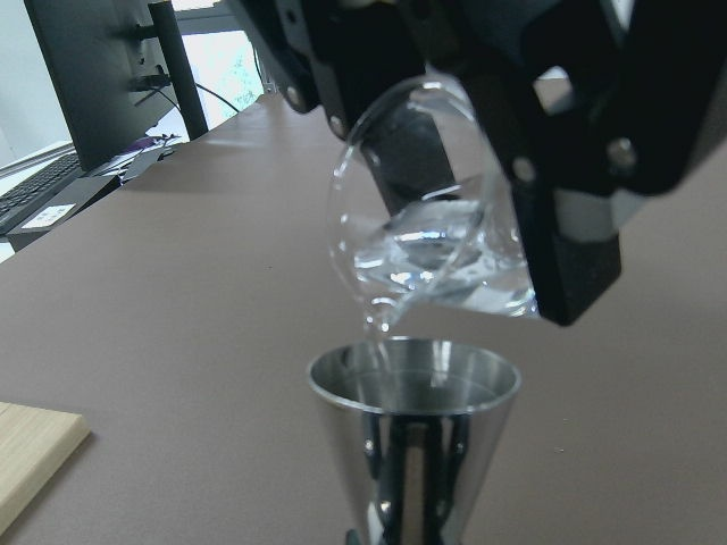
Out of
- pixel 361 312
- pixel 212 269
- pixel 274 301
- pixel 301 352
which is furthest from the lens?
pixel 212 269

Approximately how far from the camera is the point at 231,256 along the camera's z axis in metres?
0.580

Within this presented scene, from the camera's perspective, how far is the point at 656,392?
0.347m

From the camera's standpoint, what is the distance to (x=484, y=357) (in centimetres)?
12.5

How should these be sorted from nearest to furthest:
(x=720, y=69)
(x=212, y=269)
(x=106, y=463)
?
(x=720, y=69), (x=106, y=463), (x=212, y=269)

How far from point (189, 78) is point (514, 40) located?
3.408 ft

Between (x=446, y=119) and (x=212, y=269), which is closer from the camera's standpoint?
(x=446, y=119)

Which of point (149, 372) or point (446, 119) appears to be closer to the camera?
point (446, 119)

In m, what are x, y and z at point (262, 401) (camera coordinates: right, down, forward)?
(-0.073, 0.091, 0.381)

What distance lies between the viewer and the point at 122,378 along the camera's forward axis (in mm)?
421

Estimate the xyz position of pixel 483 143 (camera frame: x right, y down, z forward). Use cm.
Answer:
(2.6, -2.9, 11.5)

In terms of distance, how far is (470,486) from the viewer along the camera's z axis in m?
0.120

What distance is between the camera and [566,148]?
8.4 centimetres

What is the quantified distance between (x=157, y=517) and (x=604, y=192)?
315mm

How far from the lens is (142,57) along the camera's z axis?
977 mm

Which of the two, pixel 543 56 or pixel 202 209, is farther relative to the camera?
pixel 202 209

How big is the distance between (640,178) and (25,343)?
0.537 m

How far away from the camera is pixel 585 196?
8.7 cm

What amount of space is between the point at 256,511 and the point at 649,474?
8.81 inches

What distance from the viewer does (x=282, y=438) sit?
1.144 feet

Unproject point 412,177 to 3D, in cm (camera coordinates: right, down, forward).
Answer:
(1.2, -2.4, 13.2)

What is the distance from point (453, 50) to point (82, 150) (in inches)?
32.67

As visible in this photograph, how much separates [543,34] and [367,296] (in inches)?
2.66
